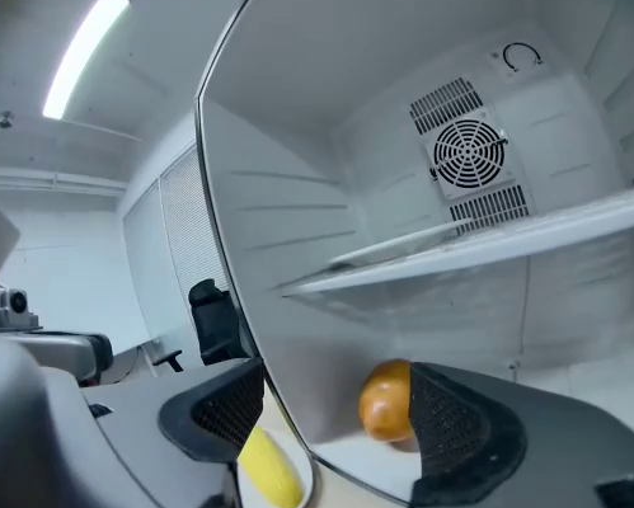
Say the depth of the round fan. Tell me briefly.
Answer: Depth: 16.5 cm.
Tell me how far into the scene the point at (464,274) sits, measured from the camera. Answer in a sentence.
Answer: The depth is 19.9 cm.
